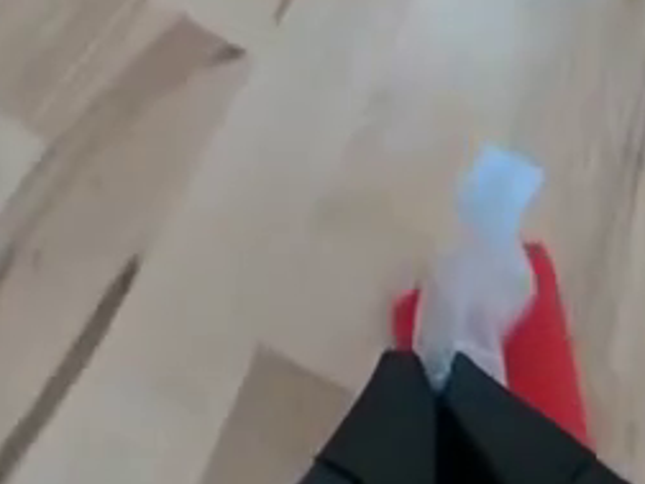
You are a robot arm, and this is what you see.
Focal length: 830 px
far object the point at (633, 3) vs the point at (67, 439):
The point at (633, 3).
estimated depth of the point at (157, 308):
258 millimetres.
the point at (625, 208) camera depth:
353 millimetres.
the point at (264, 308) vs the point at (408, 467) closest:
The point at (408, 467).
the point at (602, 393) depth (from camera):
306 millimetres.
straight-line distance the point at (408, 467) to the point at (625, 208):
308 millimetres.
